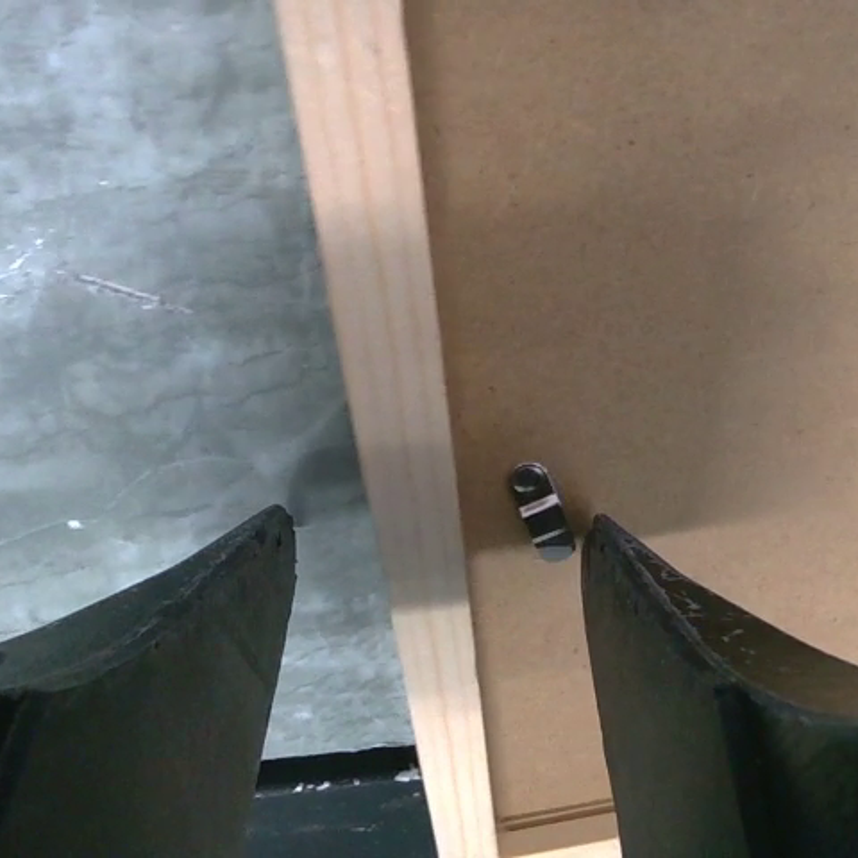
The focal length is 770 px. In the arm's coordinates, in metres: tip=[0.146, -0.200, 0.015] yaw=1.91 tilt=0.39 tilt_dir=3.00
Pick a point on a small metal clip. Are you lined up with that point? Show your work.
Small metal clip: pixel (531, 483)
Going straight down, the gripper lands at: (438, 524)
Error right in the picture ≈ 0.018 m
Error up in the picture ≈ 0.009 m
Picture right, in the arm's axes = (cos(yaw), sin(yaw)) = (cos(1.91), sin(1.91)) = (-0.333, 0.943)
Picture up, in the arm's axes = (-sin(yaw), cos(yaw)) = (-0.943, -0.333)
Move = error right × picture right + error up × picture up = 0.018 × (-0.333, 0.943) + 0.009 × (-0.943, -0.333) = (-0.014, 0.014) m
New position = tip + move = (0.146, -0.200) + (-0.014, 0.014) = (0.132, -0.186) m
Distance to move = √((-0.014)² + 0.014²) = 0.01980 m
Lined up (within 0.02 m)? 0.01980 < 0.02, so yes
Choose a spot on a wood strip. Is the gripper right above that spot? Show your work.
Wood strip: pixel (342, 34)
Going straight down, the gripper lands at: (438, 524)
Error right in the picture ≈ -0.012 m
Error up in the picture ≈ 0.085 m
Picture right, in the arm's axes = (cos(yaw), sin(yaw)) = (cos(1.91), sin(1.91)) = (-0.333, 0.943)
Picture up, in the arm's axes = (-sin(yaw), cos(yaw)) = (-0.943, -0.333)
Move = error right × picture right + error up × picture up = -0.012 × (-0.333, 0.943) + 0.085 × (-0.943, -0.333) = (-0.076, -0.040) m
New position = tip + move = (0.146, -0.200) + (-0.076, -0.040) = (0.070, -0.240) m
Distance to move = √((-0.076)² + (-0.040)²) = 0.086 m
Lined up (within 0.02 m)? 0.086 ≥ 0.02, so no
